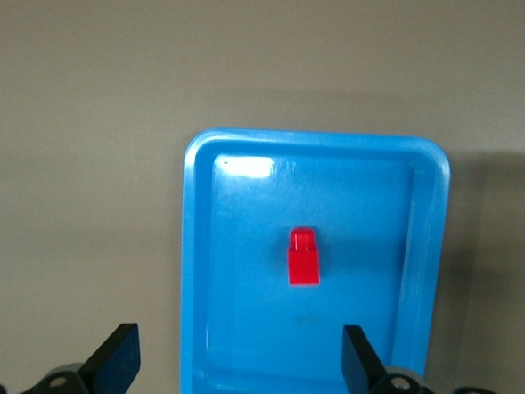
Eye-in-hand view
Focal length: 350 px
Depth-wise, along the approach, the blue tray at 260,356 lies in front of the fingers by 0.235 m.
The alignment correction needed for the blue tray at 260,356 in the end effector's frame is 0.008 m to the right and 0.126 m down.
